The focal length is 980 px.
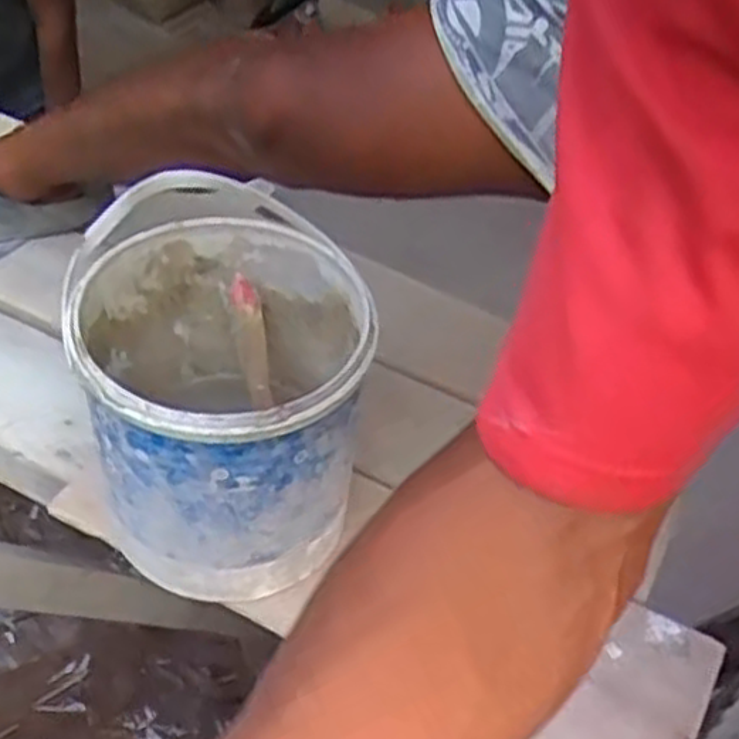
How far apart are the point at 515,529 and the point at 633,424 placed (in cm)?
5.3

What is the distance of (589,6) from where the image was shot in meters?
0.28

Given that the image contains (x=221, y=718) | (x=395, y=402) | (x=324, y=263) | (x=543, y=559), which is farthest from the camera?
(x=221, y=718)

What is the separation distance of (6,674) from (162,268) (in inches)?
50.50

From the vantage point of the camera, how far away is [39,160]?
31.88 inches

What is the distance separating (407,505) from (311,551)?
33.4 cm

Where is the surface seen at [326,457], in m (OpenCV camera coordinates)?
(-0.026, 0.053, 0.589)

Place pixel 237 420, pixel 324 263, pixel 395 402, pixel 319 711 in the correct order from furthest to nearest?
pixel 395 402
pixel 324 263
pixel 237 420
pixel 319 711

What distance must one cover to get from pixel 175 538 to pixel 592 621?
13.22 inches

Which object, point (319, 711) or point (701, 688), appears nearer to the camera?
point (319, 711)

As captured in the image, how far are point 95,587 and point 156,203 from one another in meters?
0.47

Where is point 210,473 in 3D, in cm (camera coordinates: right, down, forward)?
(-9.0, 5.9, 55.1)

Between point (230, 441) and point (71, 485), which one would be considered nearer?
point (230, 441)

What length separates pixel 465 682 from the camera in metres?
0.30

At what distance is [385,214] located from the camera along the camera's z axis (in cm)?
71.8

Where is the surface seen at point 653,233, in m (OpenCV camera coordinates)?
(0.076, -0.036, 0.285)

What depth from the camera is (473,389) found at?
0.79 metres

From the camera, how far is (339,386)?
0.55 metres

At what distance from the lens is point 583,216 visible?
30.3cm

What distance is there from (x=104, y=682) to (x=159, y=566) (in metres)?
1.12

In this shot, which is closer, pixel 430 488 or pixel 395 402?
pixel 430 488

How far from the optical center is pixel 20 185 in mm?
836

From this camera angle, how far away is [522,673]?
313 mm
